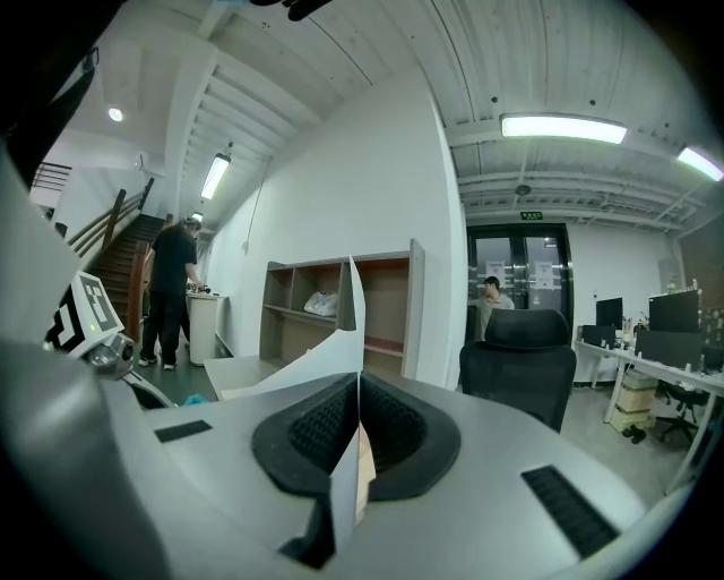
From this vantage point, how far off is point 476,159? Answer in a sentence.
The camera is separated from point 476,159 by 1.50m.

Range to point 470,186? Answer in a sentence.
The range from the camera to point 470,186 is 1.88m.

how far apart point 470,186 and point 322,158
Answer in a sentence.
As the crow flies, point 470,186 to point 322,158 is 1.99m.

Which sits closer to the camera, point 513,224 or point 322,158, in this frame? Answer in a sentence.
Of point 513,224 and point 322,158, the one in front from the camera's view is point 322,158.

Depth check: is point 424,247 in front of point 281,168 from the camera's point of view?
yes

Please verify whether the lens is less than 0.7m from point 320,175.
no

How far is point 281,168 from point 513,224? Answer in a sentence.
The straight-line distance between point 281,168 and point 513,224 is 3.68m.

